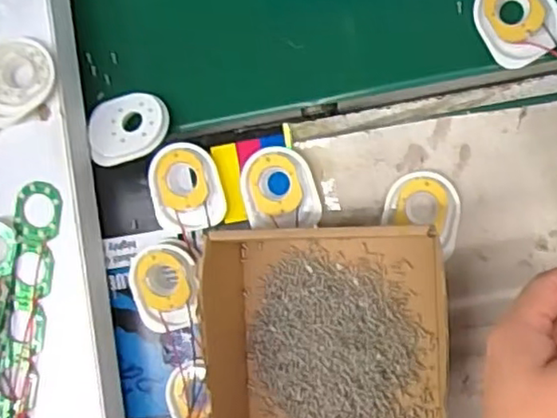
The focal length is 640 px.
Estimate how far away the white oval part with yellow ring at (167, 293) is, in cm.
42.3
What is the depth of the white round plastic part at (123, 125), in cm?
43.2
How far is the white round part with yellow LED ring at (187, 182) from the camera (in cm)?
42.0
